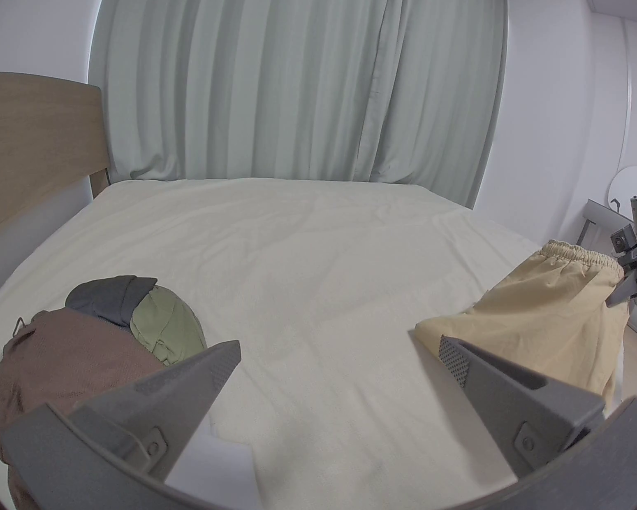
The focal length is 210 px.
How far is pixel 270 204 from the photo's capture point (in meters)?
0.72

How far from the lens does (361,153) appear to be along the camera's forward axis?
1197mm

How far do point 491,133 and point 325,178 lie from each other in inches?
63.37

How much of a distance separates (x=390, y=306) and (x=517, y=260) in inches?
22.54

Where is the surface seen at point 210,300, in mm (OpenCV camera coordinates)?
(-173, 74, 322)

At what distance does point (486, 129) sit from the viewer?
1332mm

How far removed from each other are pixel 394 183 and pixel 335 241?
1.08m

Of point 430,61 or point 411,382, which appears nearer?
point 411,382

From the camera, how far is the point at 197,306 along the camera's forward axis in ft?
1.00

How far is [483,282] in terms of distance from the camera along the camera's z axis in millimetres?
419

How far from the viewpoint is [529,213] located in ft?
4.30

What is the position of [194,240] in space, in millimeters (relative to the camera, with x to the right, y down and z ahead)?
(-287, -29, 460)

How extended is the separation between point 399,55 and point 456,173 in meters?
1.08

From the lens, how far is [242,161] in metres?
1.01

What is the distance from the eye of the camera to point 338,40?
79.5 centimetres

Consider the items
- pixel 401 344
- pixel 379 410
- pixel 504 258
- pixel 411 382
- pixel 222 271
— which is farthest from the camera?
pixel 504 258

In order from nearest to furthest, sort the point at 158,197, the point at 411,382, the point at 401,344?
the point at 411,382 → the point at 401,344 → the point at 158,197

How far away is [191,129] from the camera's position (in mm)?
829

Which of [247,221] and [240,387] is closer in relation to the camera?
[240,387]

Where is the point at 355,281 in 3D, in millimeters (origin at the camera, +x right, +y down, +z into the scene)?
(71, 51, 403)

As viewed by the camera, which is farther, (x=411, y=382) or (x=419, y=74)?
(x=419, y=74)

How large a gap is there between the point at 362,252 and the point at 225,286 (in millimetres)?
310

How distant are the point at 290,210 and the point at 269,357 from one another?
20.41 inches
